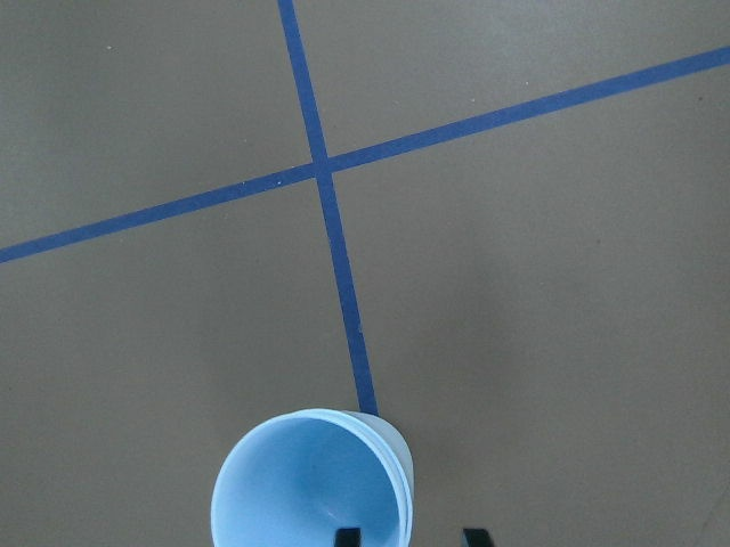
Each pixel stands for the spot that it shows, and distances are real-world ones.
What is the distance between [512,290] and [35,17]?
0.394 m

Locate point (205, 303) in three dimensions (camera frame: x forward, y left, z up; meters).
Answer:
(0.327, 0.099, -0.020)

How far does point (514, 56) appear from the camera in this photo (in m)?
0.315

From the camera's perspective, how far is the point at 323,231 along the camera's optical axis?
12.62 inches

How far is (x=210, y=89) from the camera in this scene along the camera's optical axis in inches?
13.81

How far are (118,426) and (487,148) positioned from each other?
0.924ft

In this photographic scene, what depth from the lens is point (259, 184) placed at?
33.4 centimetres

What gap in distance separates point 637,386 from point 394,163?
18.3 centimetres

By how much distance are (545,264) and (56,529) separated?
33.4 cm

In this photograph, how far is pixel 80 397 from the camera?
333 millimetres

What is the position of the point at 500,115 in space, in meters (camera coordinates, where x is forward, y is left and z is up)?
(0.311, -0.080, 0.092)

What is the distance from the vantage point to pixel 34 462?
0.332 m

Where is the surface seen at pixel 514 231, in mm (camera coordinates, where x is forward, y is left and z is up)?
(299, -85, 23)

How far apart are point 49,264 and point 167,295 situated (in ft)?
0.299

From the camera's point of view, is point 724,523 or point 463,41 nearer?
point 724,523

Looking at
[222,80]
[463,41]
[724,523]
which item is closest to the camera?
[724,523]

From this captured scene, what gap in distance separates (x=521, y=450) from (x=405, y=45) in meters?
0.250

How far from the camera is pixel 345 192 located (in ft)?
1.057

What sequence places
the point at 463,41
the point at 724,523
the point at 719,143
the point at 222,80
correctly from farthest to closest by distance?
the point at 222,80
the point at 463,41
the point at 719,143
the point at 724,523

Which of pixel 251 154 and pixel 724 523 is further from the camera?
pixel 251 154

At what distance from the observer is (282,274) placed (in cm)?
32.1

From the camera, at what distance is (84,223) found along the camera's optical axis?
353 mm

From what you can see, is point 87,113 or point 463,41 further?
point 87,113
